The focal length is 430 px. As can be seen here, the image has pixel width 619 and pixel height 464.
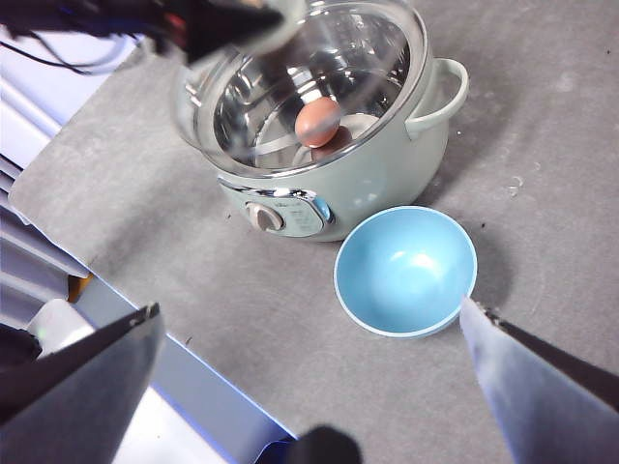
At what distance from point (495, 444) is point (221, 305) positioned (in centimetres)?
29.6

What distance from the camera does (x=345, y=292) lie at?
0.39m

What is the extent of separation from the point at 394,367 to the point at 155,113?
1.864 ft

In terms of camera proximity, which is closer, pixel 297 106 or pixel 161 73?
pixel 297 106

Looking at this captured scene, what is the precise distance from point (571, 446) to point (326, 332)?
340mm

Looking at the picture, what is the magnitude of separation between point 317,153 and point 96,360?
1.294ft

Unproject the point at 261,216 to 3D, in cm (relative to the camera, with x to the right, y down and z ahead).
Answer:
(-5.1, -1.3, 39.9)

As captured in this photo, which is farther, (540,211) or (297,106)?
(297,106)

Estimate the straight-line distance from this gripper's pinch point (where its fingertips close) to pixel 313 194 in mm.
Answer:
246

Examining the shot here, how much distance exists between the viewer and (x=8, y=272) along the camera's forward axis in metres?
1.49

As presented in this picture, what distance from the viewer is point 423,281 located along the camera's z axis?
400 mm

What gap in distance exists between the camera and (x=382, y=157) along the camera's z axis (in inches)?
14.20

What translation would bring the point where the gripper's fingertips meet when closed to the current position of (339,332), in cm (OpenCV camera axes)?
(2.2, 7.1, 28.2)

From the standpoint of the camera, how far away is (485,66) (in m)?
0.51

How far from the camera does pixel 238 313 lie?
469 mm

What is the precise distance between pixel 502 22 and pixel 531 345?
541 mm

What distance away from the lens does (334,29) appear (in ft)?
1.46

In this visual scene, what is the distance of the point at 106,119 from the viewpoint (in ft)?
2.52

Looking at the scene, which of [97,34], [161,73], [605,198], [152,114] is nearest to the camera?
[97,34]

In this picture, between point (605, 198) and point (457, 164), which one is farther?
point (457, 164)

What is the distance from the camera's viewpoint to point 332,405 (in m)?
0.39

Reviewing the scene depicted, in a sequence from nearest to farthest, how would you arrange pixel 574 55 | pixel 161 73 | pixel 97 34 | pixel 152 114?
pixel 97 34 → pixel 574 55 → pixel 152 114 → pixel 161 73

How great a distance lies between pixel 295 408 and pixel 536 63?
442 mm

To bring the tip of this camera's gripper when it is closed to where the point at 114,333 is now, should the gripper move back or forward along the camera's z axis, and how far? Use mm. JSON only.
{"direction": "back", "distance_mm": 28}

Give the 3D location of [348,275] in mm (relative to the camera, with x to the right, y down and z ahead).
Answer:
(29, 41, 401)

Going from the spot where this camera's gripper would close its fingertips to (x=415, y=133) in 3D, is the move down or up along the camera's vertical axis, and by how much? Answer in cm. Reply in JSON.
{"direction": "up", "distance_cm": 10.7}

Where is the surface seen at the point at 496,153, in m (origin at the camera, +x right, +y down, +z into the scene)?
(0.184, -0.079, 0.448)
